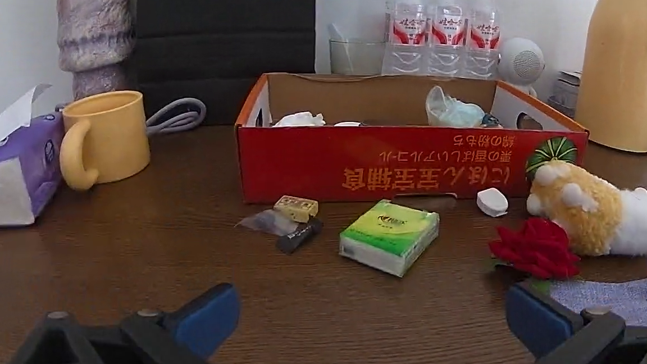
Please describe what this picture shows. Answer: The picture shows a dark wooden table holding an open red box, a yellow mug, a green tissue pack, a red artificial-looking rose, a plush toy and several other small items, with parts of a gripper at the bottom edge.
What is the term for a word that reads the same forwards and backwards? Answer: A palindrome.
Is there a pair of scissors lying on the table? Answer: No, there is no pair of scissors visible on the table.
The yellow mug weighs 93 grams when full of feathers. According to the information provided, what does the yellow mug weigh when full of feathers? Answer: It weighs 93 grams.
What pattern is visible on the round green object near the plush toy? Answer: It has dark stripes, similar to those of a watermelon.
